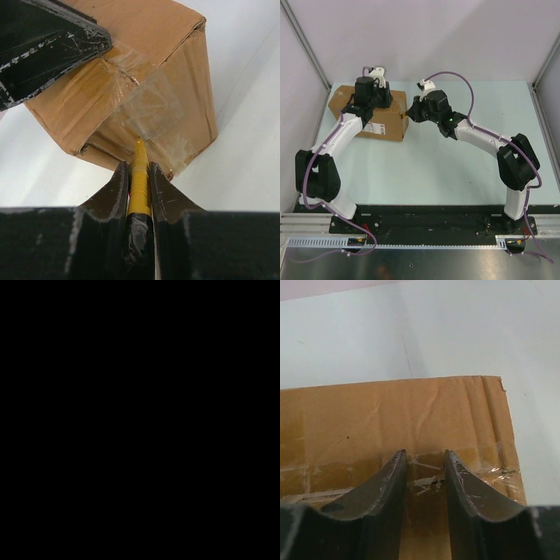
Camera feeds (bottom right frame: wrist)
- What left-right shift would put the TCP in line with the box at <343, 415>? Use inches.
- 2.0 inches to the left, roughly.
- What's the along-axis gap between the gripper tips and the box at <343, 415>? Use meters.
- 0.027 meters forward.
